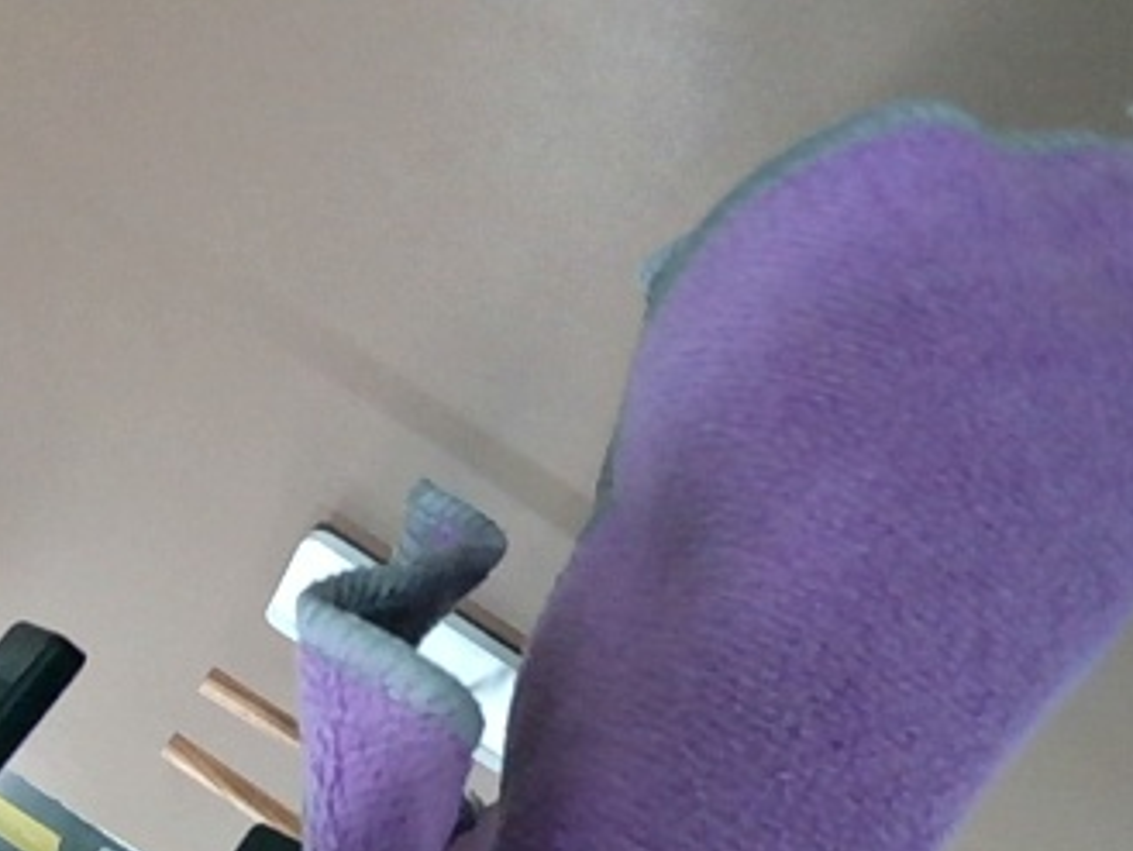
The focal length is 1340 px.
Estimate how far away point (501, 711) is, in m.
0.739
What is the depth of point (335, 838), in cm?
13.8
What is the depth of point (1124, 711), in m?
0.550
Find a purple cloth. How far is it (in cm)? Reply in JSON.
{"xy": [962, 380], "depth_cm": 17.0}
